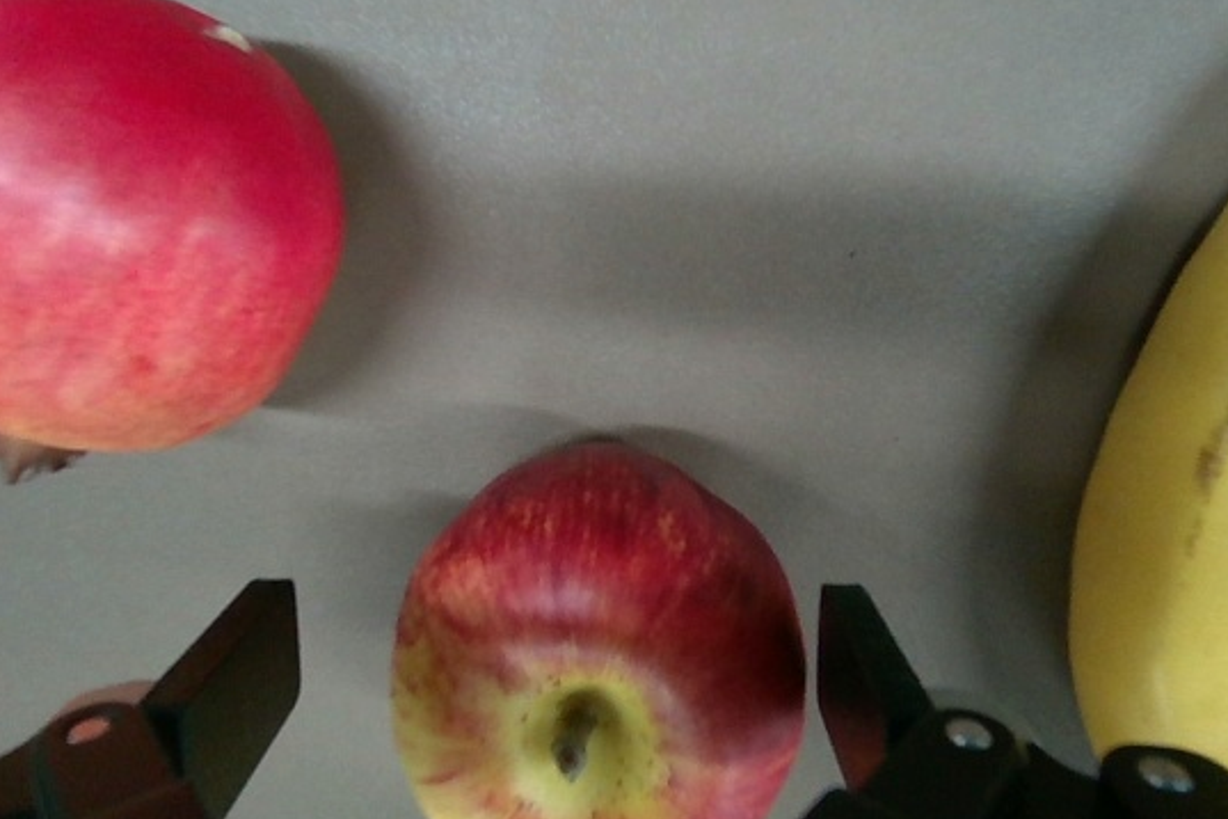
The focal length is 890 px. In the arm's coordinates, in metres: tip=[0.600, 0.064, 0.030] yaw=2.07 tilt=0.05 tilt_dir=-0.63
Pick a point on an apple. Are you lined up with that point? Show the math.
Apple: pixel (595, 655)
Spot straight below the gripper: (557, 633)
Error right in the image ≈ 0.009 m
Error up in the image ≈ 0.010 m (measured in the arm's xy plane; from this camera angle, the point appears below the landing spot)
Image right, in the arm's axes = (cos(yaw), sin(yaw)) = (cos(2.07), sin(2.07)) = (-0.479, 0.878)
Image up, in the arm's axes = (-sin(yaw), cos(yaw)) = (-0.878, -0.479)
Move = error right × image right + error up × image up = 0.009 × (-0.479, 0.878) + 0.010 × (-0.878, -0.479) = (-0.013, 0.003) m
Goal = tip + move = (0.600, 0.064) + (-0.013, 0.003) = (0.587, 0.067) m
Distance to move = √((-0.013)² + 0.003²) = 0.013 m
Lined up (within 0.02 m)? 0.013 < 0.02, so yes
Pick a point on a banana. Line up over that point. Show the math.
Banana: pixel (1215, 520)
Spot straight below the gripper: (557, 633)
Error right in the image ≈ 0.117 m
Error up in the image ≈ 0.022 m
Image right, in the arm's axes = (cos(yaw), sin(yaw)) = (cos(2.07), sin(2.07)) = (-0.479, 0.878)
Image up, in the arm's axes = (-sin(yaw), cos(yaw)) = (-0.878, -0.479)
Move = error right × image right + error up × image up = 0.117 × (-0.479, 0.878) + 0.022 × (-0.878, -0.479) = (-0.075, 0.092) m
Goal = tip + move = (0.600, 0.064) + (-0.075, 0.092) = (0.525, 0.156) m
Distance to move = √((-0.075)² + 0.092²) = 0.119 m
Lined up to begin with (within 0.02 m)? 0.119 ≥ 0.02, so no
